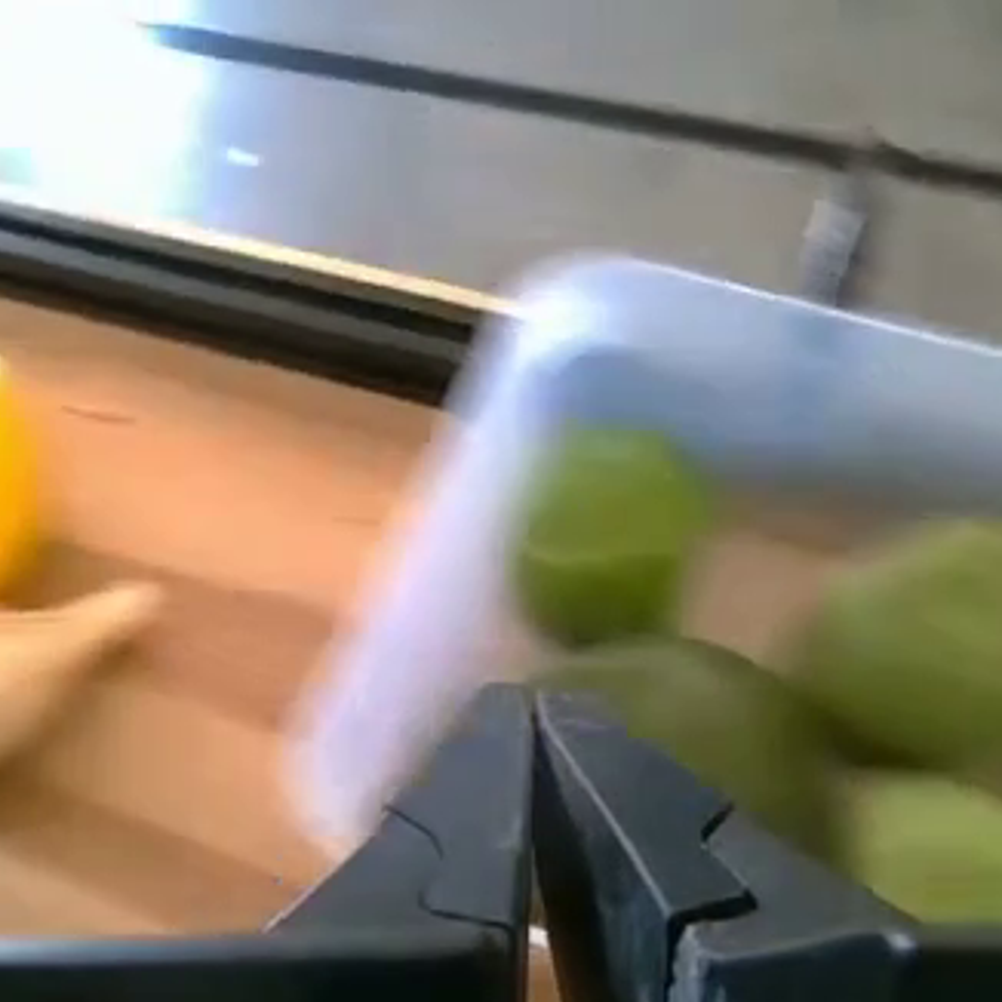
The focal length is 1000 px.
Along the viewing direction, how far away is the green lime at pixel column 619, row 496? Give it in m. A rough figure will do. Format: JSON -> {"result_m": 0.20}
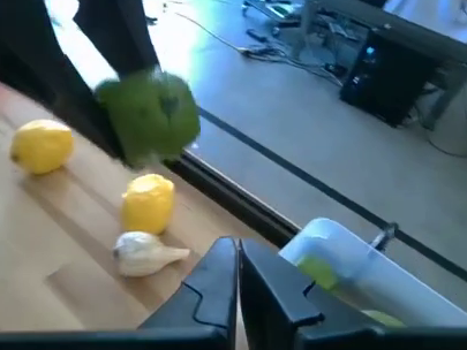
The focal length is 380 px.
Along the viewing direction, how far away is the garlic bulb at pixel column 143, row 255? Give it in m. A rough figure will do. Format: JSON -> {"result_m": 0.30}
